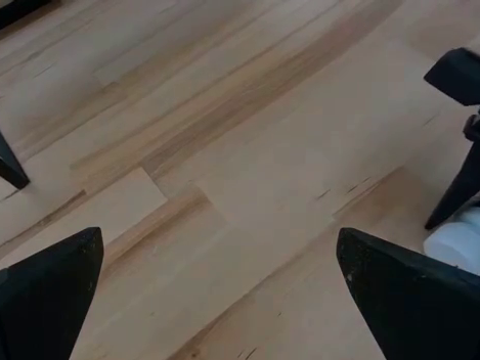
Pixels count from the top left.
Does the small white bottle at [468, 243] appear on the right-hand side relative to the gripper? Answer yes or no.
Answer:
yes
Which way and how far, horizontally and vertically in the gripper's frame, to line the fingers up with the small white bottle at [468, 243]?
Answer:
right by 6.3in; down by 1.9in
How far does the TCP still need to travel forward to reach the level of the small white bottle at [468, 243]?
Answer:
~3.3in
